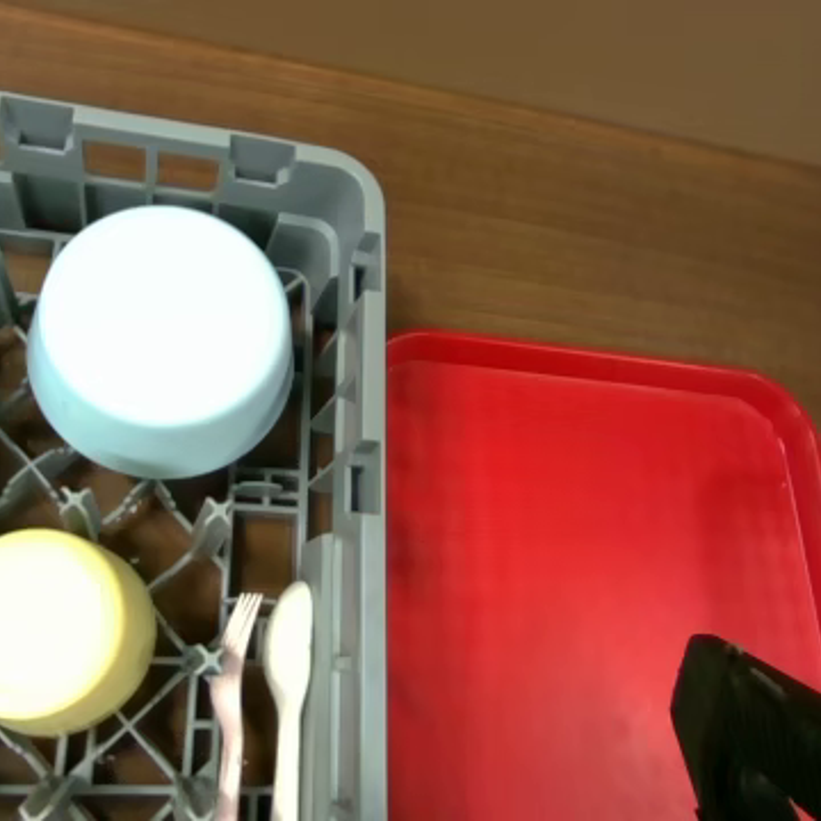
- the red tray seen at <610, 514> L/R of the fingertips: right
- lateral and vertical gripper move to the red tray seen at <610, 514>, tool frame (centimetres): right by 16.1 and down by 16.0
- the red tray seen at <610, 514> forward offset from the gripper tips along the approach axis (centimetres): 27.3
